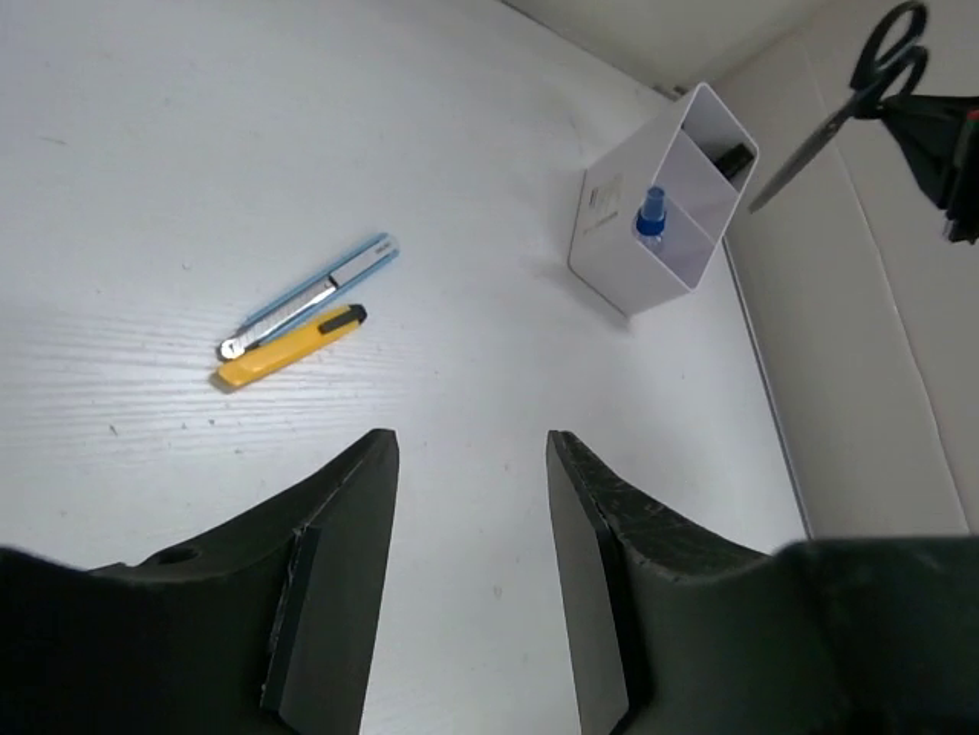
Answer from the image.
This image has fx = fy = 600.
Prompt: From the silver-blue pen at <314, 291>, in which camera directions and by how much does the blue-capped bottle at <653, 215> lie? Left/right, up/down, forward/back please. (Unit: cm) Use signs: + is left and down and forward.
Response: [-23.5, -7.7, 11.7]

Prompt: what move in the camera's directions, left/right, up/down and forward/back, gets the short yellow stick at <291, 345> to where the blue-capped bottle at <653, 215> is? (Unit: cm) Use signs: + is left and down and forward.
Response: [-24.1, -11.1, 14.1]

